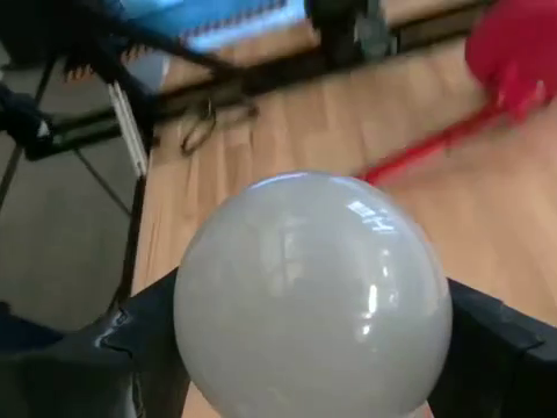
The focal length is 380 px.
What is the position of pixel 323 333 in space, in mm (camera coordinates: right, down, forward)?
(8, 22, 66)

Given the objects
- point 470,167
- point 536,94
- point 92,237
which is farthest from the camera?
point 92,237

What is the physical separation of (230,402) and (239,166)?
53.3 centimetres

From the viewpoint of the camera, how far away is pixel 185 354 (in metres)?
0.074

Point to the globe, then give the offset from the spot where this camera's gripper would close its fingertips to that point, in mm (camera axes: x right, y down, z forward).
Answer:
(352, 232), offset (7, -14, -39)

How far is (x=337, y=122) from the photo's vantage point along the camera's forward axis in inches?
22.87

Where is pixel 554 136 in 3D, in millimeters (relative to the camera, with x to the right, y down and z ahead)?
(342, -90, 475)

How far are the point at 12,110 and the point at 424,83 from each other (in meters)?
0.696

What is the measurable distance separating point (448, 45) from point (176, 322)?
65.9 centimetres

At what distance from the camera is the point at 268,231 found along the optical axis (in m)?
0.071

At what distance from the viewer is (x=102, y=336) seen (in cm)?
6.2

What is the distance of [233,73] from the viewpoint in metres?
0.625

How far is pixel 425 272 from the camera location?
0.073 meters

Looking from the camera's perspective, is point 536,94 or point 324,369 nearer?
point 324,369

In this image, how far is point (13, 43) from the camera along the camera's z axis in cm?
256.5

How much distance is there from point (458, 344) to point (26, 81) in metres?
3.296

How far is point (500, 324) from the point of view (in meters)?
0.067

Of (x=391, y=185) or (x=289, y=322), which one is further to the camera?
(x=391, y=185)
